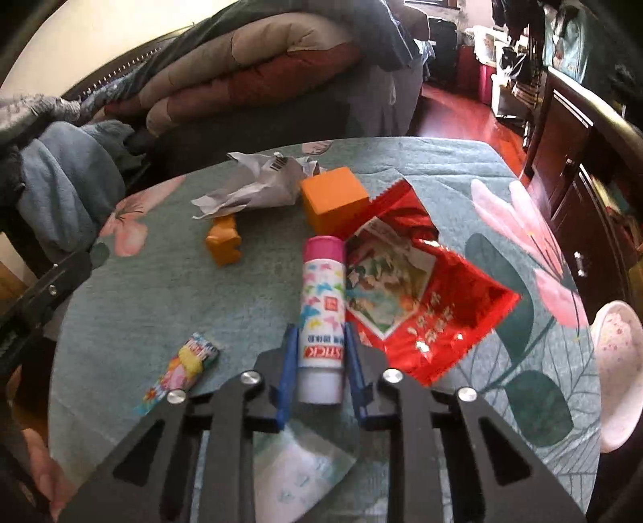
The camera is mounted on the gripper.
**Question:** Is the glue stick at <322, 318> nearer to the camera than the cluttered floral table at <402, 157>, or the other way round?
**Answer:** glue stick

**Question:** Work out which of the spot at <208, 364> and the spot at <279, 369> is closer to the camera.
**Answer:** spot at <279, 369>

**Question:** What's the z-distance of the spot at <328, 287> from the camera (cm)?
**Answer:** 12.1

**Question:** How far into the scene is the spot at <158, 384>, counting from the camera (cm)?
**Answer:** 11.9

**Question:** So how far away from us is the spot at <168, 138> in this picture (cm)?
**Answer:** 49.1

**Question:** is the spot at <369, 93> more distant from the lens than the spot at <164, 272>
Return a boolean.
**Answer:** True

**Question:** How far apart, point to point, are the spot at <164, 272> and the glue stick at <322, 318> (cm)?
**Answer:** 15.4

